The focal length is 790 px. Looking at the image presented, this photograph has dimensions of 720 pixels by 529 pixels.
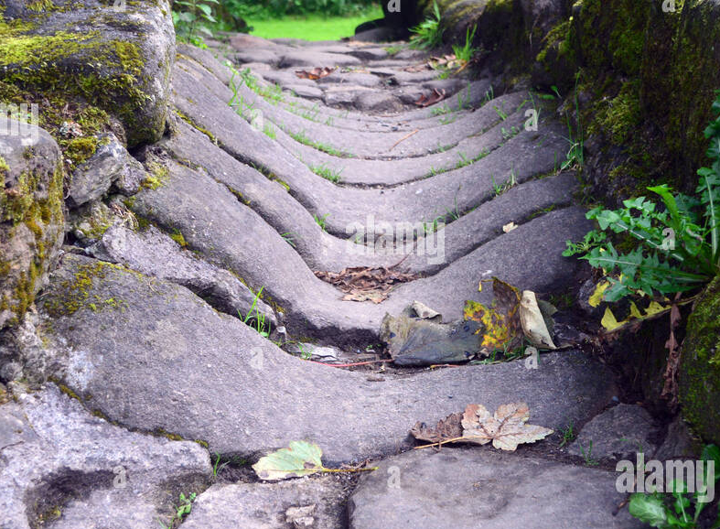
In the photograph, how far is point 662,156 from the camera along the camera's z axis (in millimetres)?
2817

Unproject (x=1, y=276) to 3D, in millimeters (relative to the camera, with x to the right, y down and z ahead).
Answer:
(-918, 33, 2072)

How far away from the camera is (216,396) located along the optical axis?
7.75ft

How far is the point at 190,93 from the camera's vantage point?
4.04 meters

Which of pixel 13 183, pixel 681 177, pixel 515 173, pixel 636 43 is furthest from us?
pixel 515 173

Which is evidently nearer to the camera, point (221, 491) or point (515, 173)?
point (221, 491)

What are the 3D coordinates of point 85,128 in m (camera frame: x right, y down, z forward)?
(-0.92, -0.46, 2.72)

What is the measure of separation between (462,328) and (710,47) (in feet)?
4.26

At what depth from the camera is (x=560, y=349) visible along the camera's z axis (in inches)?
106

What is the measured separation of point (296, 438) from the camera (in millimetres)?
2361

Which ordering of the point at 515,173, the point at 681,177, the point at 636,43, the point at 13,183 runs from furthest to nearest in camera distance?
the point at 515,173 > the point at 636,43 > the point at 681,177 > the point at 13,183

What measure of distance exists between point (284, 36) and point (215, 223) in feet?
27.9

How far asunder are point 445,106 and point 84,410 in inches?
180

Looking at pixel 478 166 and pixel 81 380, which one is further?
pixel 478 166

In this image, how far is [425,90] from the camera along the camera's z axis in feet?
22.3

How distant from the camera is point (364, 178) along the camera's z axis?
15.9 ft

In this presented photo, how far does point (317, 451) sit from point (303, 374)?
423 millimetres

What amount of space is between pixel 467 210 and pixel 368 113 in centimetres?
250

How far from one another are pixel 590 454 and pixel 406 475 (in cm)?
52

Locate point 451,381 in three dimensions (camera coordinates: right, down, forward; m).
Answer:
(0.31, 0.39, 2.65)

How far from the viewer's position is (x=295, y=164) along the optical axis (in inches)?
178

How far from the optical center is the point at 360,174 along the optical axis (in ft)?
16.1

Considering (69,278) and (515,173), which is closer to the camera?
(69,278)
